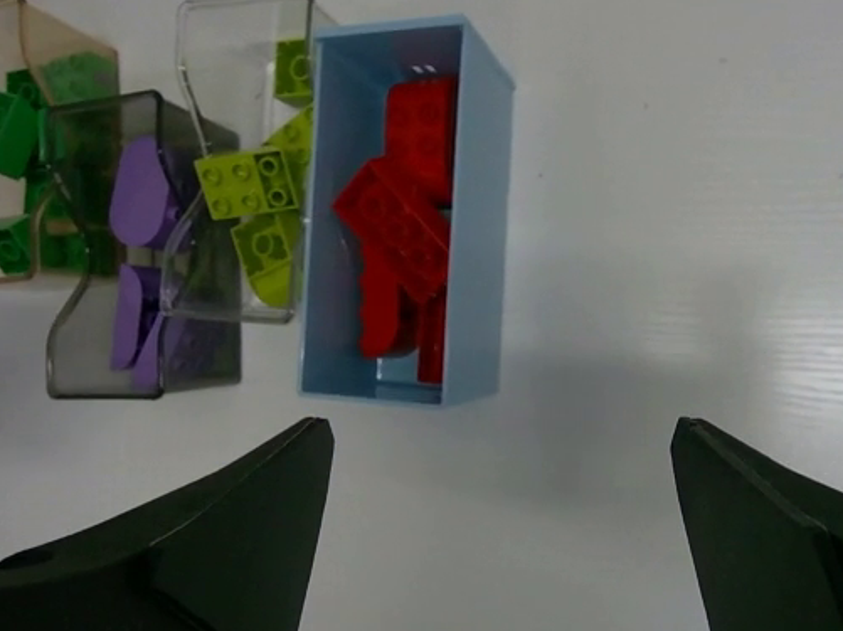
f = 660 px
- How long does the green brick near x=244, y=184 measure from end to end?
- 2 in
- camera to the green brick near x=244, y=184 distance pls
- 13 in
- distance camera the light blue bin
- 12 in
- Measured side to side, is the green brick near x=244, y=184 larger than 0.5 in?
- yes
